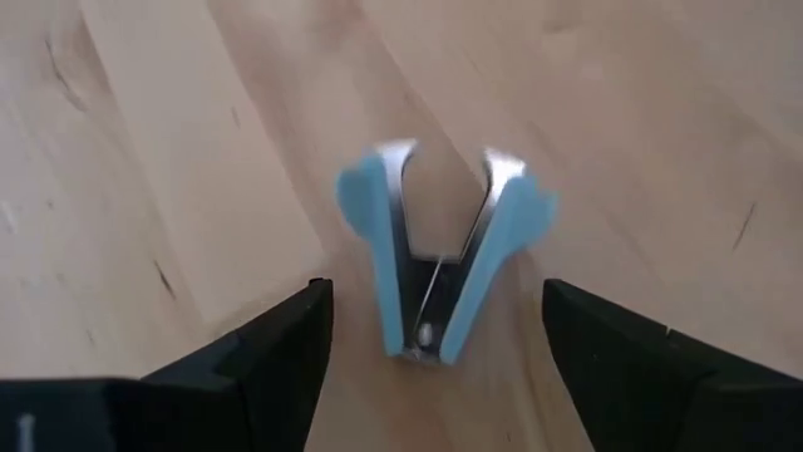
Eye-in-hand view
What is the distance between the camera and the light-blue stapler remover at <392, 285>, in centimetres? -> Somewhere near 10.5 cm.
How far across, left or right, is the light-blue stapler remover at <392, 285> from the jaws, in centimetres? -> About 1.3 cm left.
